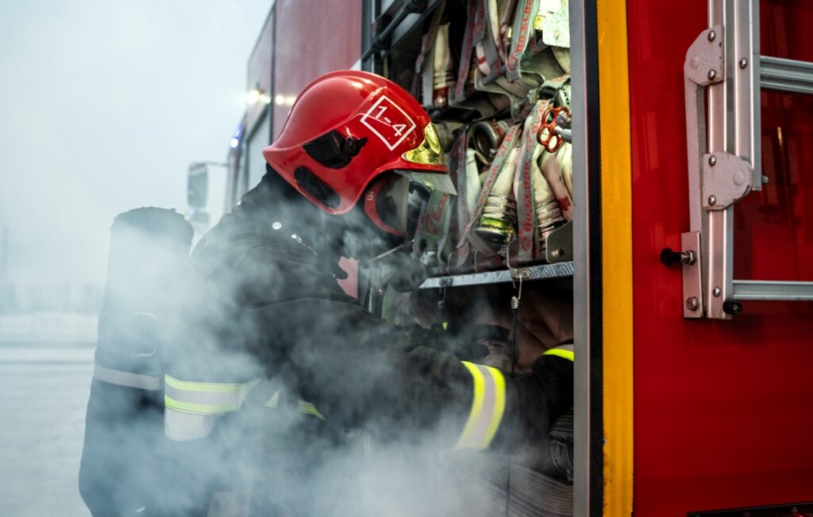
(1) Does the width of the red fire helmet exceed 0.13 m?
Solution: Yep.
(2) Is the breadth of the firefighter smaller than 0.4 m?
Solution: Nope.
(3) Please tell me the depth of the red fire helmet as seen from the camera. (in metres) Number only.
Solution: 1.47
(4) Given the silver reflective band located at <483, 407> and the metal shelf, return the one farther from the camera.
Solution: metal shelf
